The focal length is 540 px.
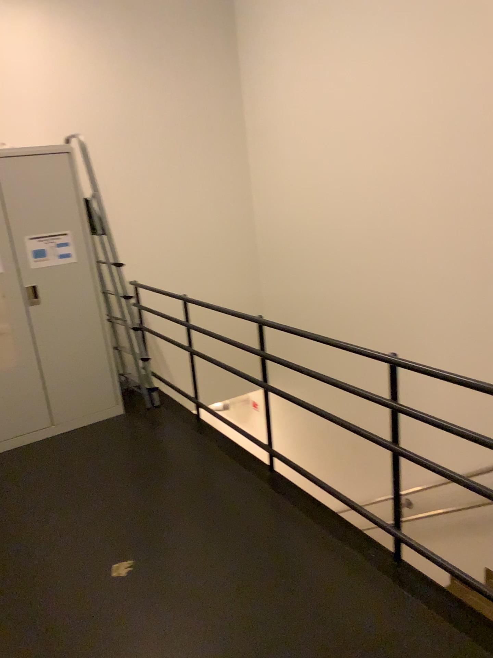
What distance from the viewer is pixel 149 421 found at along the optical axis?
3.90 meters

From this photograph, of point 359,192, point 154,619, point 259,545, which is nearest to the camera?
point 154,619

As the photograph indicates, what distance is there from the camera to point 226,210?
4836 mm

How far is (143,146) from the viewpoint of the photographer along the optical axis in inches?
171

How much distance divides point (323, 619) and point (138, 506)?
1.19 metres

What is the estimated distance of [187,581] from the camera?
2234 mm

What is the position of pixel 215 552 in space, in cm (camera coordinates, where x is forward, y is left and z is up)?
(239, 13, -101)

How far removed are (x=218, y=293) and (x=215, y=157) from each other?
3.90ft

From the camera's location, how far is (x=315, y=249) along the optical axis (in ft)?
13.9

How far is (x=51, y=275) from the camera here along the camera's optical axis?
3.64 metres

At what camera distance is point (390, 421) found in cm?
205

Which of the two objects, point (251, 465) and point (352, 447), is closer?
point (251, 465)

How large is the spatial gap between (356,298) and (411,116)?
1291 mm

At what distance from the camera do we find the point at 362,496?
4047 millimetres

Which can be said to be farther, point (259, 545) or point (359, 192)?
point (359, 192)

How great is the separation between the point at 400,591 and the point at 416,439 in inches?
64.5

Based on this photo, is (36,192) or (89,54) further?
(89,54)

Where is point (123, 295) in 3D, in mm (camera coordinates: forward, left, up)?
(3916, 879, 188)

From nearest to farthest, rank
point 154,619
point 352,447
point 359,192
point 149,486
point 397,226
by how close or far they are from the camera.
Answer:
point 154,619
point 149,486
point 397,226
point 359,192
point 352,447

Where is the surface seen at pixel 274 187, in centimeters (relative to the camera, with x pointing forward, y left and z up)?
(455, -25, 112)

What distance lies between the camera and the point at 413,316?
3512mm

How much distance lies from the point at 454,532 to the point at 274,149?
314cm

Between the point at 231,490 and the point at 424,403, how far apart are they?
1.40 m
